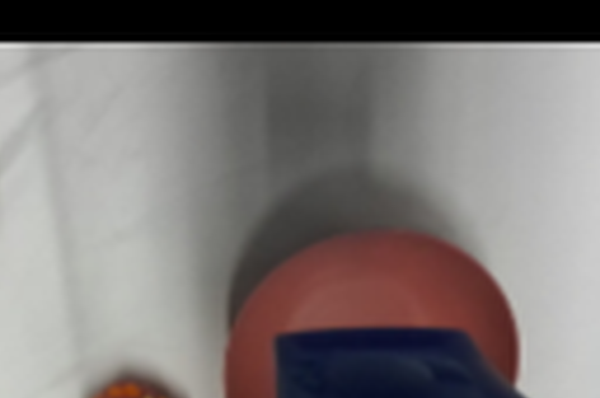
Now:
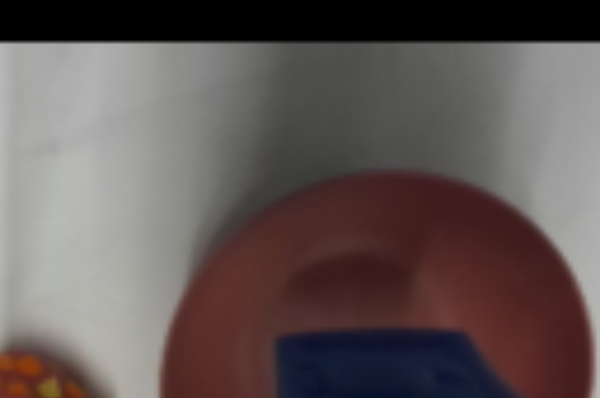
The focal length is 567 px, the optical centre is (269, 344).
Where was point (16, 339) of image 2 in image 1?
[116, 373]
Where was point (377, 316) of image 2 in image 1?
[367, 313]
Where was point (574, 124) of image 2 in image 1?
[490, 151]
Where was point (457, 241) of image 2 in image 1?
[413, 256]
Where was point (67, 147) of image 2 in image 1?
[129, 234]
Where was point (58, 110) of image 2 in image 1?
[119, 210]
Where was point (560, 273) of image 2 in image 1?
[483, 273]
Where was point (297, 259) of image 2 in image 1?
[303, 284]
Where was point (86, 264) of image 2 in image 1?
[155, 312]
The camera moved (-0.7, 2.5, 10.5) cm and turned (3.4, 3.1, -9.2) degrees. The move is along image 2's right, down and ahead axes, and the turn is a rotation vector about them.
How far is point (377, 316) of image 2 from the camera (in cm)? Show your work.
In image 1: (367, 313)
Lens distortion: small
With the camera's turn undone = (367, 313) rotated by (-3.4, -3.1, 9.2) degrees = (337, 360)
Parallax in y = 360 - 316 = 44 px
Pixels from centre = 360 - 344 = 16 px
Depth = (focal length × move down - pixels from centre × move ahead) / parallax = (567 × 2.5 - 16 × 10.5) / 44 = (1417.5 - 168) / 44 = 1249.5 / 44 = 28.4 cm
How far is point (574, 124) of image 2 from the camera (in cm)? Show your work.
In image 1: (490, 151)
Lens distortion: small
With the camera's turn undone = (490, 151) rotated by (-3.4, -3.1, 9.2) degrees = (476, 225)
Parallax in y = 225 - 124 = 101 px
Pixels from centre = 225 - 344 = -119 px
Depth = (focal length × move down - pixels from centre × move ahead) / parallax = (567 × 2.5 - (-119) × 10.5) / 101 = (1417.5 - (-1249.5)) / 101 = 2667 / 101 = 26.4 cm
